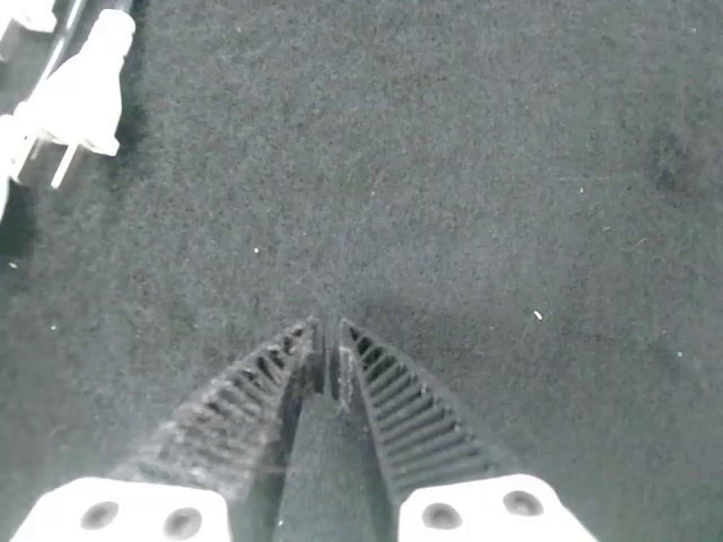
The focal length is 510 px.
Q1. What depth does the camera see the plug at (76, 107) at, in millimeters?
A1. ~129 millimeters

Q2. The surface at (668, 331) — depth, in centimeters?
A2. ~13.5 centimeters

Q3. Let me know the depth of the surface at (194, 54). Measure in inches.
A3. ~5.5 inches

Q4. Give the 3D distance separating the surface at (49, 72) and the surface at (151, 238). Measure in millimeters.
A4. ~54 millimeters

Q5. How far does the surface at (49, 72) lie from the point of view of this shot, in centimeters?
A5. ~14.0 centimeters

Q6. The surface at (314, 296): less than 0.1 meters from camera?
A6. nope

